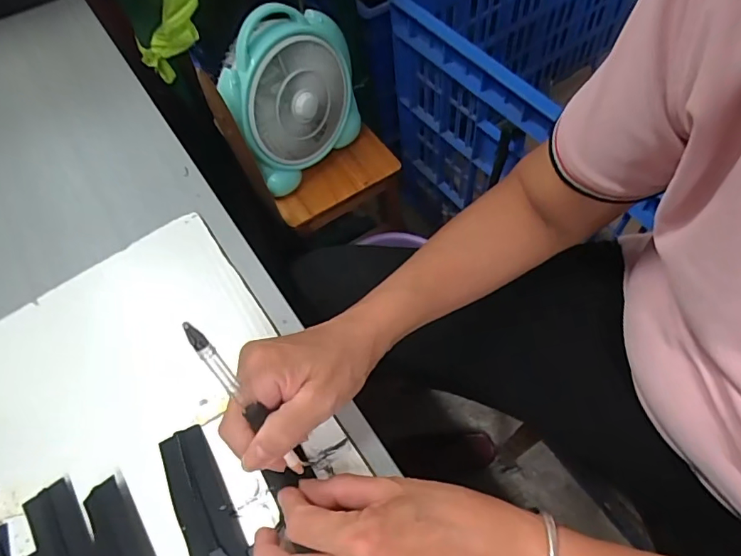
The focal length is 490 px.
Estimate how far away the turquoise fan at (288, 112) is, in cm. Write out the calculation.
Opposite edges: (253, 10), (328, 154)
Real size ~ 25.3 cm
Apparent size = sqrt((328 - 253)**2 + (154 - 10)**2) = 162 px
Depth = focal length * real size / apparent size = 490 * 25.3 / 162 = 76.5 cm
